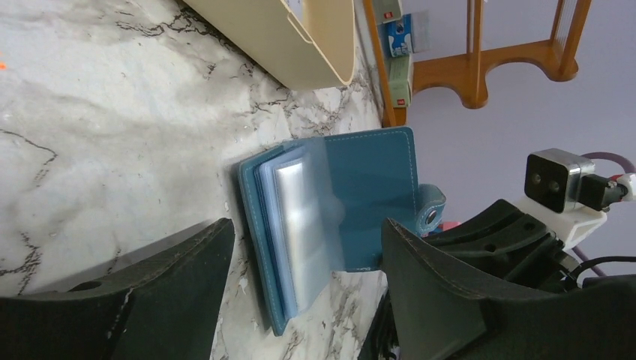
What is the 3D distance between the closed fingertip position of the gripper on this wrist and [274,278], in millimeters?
52

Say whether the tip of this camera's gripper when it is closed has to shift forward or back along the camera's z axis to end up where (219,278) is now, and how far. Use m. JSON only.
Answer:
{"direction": "back", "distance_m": 0.024}

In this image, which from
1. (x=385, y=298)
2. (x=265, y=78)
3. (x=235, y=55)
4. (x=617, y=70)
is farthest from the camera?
(x=617, y=70)

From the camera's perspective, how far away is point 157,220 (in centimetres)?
12.3

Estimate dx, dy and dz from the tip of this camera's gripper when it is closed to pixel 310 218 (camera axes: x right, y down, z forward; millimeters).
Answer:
(1, 3, 55)

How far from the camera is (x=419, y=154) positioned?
2.450 feet

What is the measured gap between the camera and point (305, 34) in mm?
153

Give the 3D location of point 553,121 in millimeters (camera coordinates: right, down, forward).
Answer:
(470, -127, 648)

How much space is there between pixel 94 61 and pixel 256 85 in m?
0.099

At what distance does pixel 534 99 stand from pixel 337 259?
25.14 inches

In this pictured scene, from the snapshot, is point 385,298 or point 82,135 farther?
point 385,298

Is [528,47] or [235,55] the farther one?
[528,47]

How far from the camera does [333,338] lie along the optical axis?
0.977 ft

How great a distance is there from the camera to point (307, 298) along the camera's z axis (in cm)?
20.5

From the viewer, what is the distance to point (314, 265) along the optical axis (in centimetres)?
21.2

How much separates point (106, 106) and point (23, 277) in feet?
0.181

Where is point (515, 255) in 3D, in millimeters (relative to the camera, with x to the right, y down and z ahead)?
(140, 52, 232)

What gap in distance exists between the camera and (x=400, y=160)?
8.13 inches

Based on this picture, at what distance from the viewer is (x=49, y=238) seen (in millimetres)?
89

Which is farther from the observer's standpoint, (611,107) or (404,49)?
(611,107)

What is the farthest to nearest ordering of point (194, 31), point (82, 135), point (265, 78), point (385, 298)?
1. point (385, 298)
2. point (265, 78)
3. point (194, 31)
4. point (82, 135)

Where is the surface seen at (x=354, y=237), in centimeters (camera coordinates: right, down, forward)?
(2.3, 3.7, 22.7)

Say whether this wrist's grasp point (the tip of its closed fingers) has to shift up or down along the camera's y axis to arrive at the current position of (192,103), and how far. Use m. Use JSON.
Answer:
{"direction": "up", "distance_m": 0.054}

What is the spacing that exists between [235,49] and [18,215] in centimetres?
12.7

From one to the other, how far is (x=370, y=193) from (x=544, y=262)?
0.457 feet

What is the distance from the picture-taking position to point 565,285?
230 millimetres

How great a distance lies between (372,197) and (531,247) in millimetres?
122
